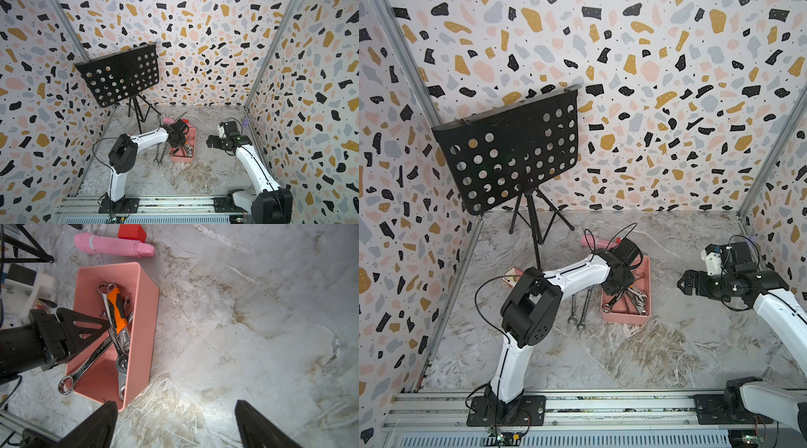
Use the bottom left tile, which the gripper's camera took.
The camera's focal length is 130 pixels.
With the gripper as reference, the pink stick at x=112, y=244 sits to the left.
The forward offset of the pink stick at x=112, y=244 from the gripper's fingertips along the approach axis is 289mm.
